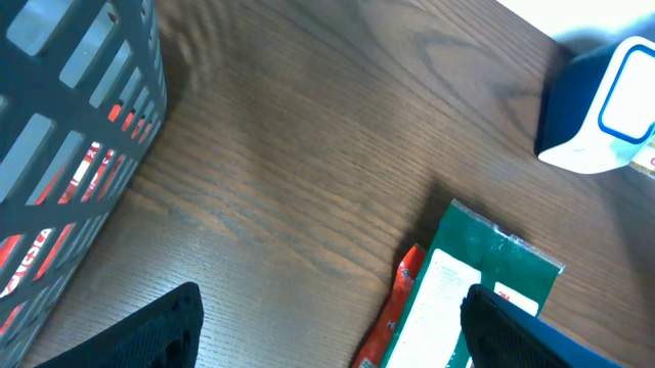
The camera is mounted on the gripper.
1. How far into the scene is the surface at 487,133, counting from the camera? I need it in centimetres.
That's 36.2 centimetres.
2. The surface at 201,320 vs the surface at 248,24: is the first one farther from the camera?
nope
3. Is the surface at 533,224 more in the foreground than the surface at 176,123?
nope
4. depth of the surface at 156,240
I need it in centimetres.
The camera is 25.9 centimetres from the surface at 156,240.
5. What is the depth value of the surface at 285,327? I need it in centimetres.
Looks like 28.4 centimetres.
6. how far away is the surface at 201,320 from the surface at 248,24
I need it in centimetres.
I'd say 26.8 centimetres.
